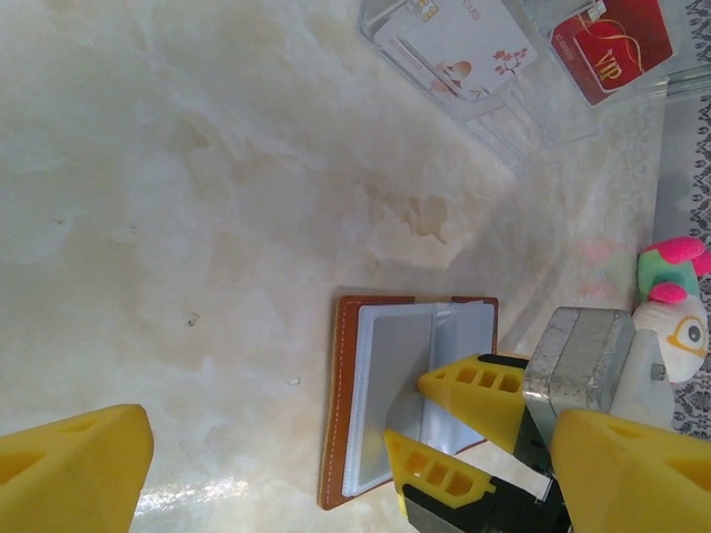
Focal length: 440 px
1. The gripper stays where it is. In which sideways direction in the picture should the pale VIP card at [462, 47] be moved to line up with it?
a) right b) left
b
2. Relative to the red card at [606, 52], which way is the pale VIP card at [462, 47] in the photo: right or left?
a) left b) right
a
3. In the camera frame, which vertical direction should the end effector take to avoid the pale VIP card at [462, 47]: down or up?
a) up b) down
b
